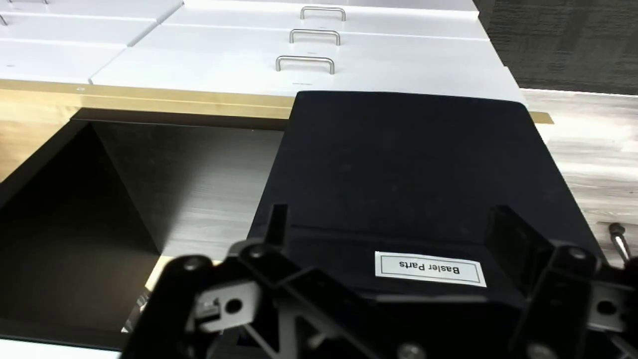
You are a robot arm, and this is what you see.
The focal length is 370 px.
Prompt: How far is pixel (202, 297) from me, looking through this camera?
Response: 0.096 m or so.

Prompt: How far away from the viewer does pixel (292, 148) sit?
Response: It's about 0.432 m away.

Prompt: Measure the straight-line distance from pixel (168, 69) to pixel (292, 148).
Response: ~0.411 m

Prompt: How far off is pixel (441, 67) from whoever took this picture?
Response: Roughly 0.719 m.

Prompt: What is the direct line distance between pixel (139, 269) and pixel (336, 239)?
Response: ~0.655 m

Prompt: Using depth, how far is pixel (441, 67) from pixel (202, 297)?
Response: Around 0.724 m.

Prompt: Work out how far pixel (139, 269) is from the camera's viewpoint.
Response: The camera is 0.815 m from pixel (139, 269).

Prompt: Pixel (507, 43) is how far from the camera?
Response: Close to 1.384 m.

